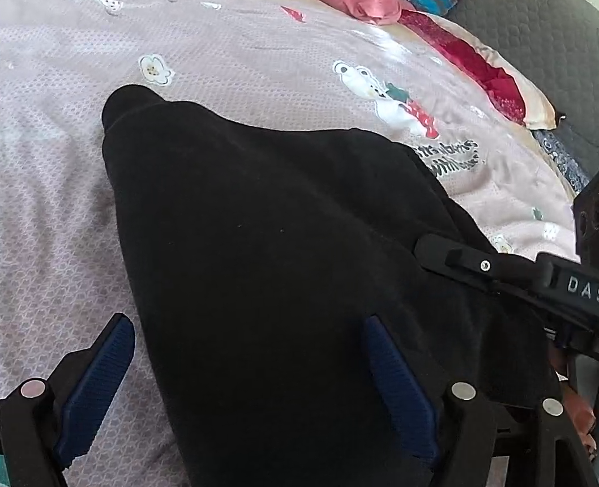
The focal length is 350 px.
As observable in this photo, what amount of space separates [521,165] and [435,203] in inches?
18.52

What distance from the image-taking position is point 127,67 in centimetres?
23.1

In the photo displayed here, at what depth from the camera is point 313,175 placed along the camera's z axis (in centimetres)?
19.3

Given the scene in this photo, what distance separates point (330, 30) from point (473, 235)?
1.489ft

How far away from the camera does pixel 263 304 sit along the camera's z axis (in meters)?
0.127

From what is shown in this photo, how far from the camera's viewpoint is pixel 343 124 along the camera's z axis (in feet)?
1.029

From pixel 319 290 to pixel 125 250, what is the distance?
8.3 cm

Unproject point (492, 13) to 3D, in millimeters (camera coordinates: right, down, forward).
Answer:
(856, -924, 1057)

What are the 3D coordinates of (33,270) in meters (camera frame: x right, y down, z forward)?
(-0.125, 0.015, 0.131)

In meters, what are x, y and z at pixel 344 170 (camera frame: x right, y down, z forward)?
(0.028, -0.043, 0.205)

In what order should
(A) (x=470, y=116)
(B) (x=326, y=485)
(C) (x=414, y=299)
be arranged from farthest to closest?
(A) (x=470, y=116) → (C) (x=414, y=299) → (B) (x=326, y=485)

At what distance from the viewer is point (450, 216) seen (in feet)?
0.703

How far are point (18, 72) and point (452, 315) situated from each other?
337 millimetres

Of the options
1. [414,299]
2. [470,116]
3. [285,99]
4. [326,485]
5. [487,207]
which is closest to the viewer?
[326,485]

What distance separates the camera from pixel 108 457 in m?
0.106

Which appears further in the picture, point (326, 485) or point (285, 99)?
point (285, 99)

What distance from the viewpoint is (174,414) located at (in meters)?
0.107

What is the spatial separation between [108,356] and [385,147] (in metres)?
0.211

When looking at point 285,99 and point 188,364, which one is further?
point 285,99

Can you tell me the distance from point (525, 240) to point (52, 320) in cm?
45.2

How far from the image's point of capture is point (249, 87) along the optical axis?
0.936 feet

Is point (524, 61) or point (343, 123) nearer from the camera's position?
point (343, 123)

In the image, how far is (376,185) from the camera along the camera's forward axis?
8.13 inches
